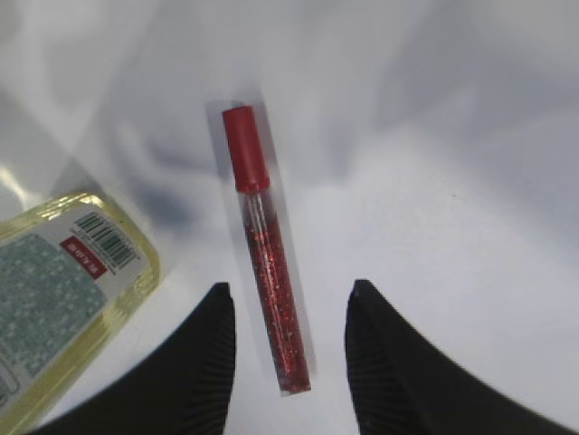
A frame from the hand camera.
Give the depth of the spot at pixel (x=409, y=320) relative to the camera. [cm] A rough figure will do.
It's about 19 centimetres away.
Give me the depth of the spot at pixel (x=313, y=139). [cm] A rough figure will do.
Depth: 18 centimetres.
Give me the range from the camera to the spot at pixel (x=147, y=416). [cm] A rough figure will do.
About 6 centimetres from the camera.
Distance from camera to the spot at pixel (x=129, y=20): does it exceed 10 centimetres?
yes
